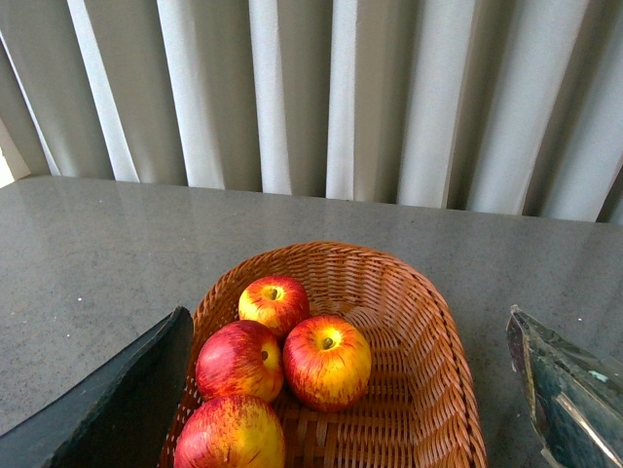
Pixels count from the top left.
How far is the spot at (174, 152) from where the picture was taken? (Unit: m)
0.748m
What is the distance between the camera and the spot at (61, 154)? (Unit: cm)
76.5cm
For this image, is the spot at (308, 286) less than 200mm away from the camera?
nope
